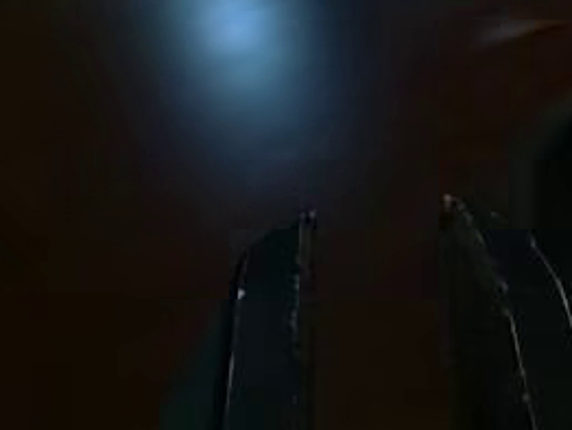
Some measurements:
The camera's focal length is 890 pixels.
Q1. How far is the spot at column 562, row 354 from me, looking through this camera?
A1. 7.8cm

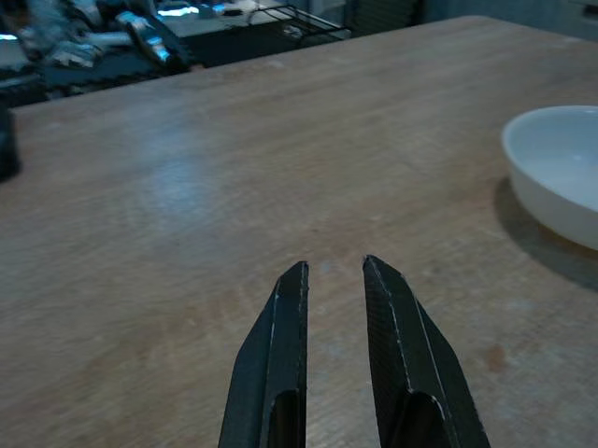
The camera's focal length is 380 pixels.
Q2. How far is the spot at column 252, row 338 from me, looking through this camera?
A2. 7.9cm

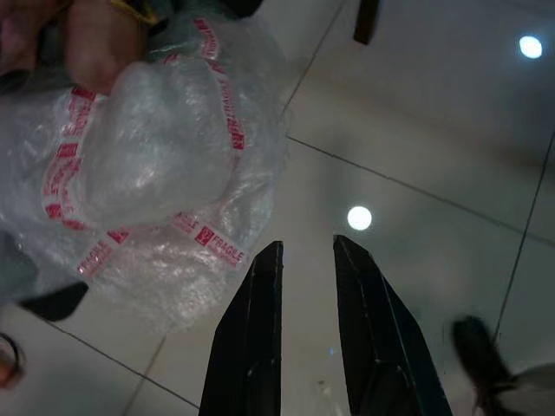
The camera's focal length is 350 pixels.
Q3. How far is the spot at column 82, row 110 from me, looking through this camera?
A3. 58.9cm

